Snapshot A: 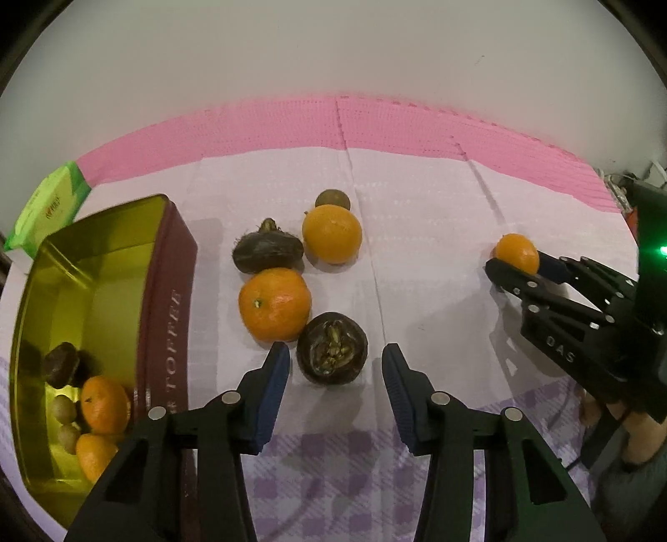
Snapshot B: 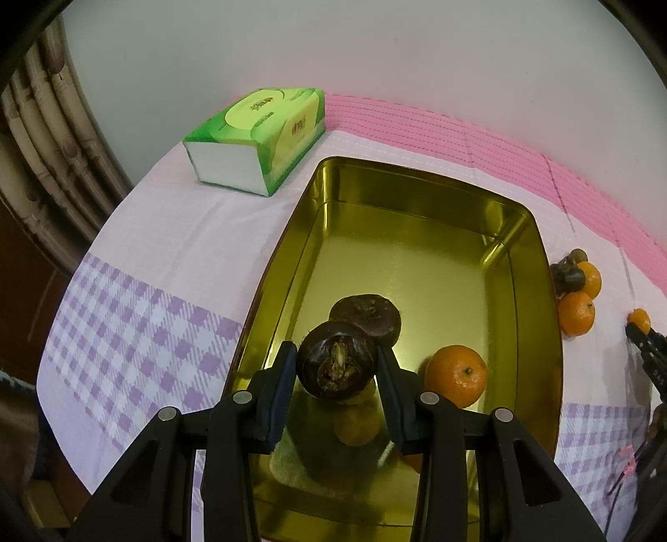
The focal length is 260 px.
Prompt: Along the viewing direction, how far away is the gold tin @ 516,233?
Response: 6.9 inches

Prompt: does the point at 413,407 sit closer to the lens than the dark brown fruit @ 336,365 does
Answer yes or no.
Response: Yes

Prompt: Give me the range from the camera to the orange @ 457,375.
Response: 4.8 inches

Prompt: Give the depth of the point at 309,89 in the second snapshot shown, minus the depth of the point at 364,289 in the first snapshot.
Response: 2.3 inches

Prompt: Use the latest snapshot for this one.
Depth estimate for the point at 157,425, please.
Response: 2.3 inches

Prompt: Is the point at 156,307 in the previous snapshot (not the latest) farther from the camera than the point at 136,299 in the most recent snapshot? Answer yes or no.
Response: No

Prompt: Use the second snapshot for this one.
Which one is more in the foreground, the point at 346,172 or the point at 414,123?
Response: The point at 346,172

